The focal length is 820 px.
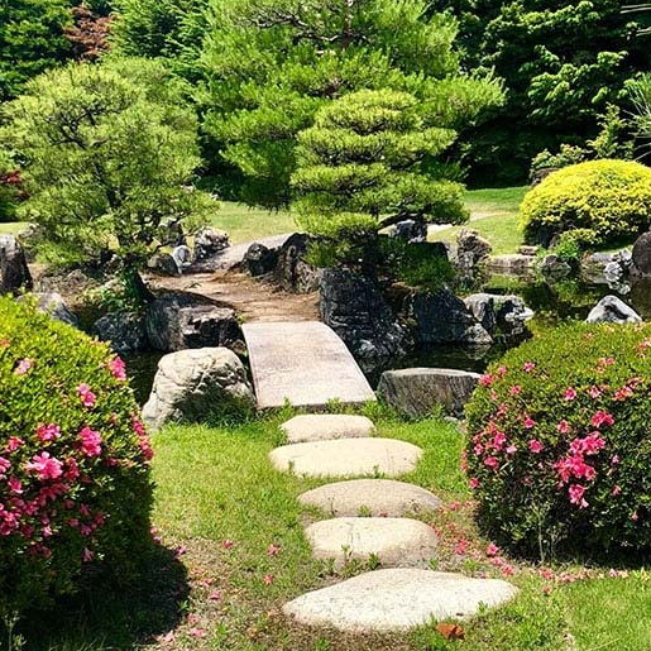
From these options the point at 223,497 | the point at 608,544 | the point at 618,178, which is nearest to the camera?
the point at 608,544

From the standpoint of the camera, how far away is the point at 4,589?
3295mm

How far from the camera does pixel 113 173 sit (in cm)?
1341

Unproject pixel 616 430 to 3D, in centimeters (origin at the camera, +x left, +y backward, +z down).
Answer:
(-148, -420, 53)

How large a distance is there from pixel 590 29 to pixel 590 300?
1350cm

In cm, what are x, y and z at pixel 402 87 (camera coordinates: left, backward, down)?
(-128, -1345, -395)

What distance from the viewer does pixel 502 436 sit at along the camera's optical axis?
177 inches

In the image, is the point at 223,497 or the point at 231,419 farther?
the point at 231,419

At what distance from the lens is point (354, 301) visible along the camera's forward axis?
43.2 ft

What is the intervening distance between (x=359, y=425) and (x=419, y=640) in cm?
362

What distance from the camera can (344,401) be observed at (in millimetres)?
8109

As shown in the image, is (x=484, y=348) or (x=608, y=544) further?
(x=484, y=348)

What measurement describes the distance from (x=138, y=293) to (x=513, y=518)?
10684mm

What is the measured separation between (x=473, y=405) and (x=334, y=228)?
774 cm

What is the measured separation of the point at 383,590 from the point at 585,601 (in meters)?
0.94

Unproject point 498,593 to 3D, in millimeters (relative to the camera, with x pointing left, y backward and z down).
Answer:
(-811, -3886, 1253)

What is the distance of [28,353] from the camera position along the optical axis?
3545 millimetres

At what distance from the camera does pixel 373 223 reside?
12640 mm

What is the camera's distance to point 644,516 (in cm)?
423

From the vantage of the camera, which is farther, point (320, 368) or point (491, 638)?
point (320, 368)

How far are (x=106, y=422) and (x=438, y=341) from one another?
9585 millimetres

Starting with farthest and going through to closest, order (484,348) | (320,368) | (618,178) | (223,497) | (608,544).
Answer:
1. (618,178)
2. (484,348)
3. (320,368)
4. (223,497)
5. (608,544)

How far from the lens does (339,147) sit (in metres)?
12.1
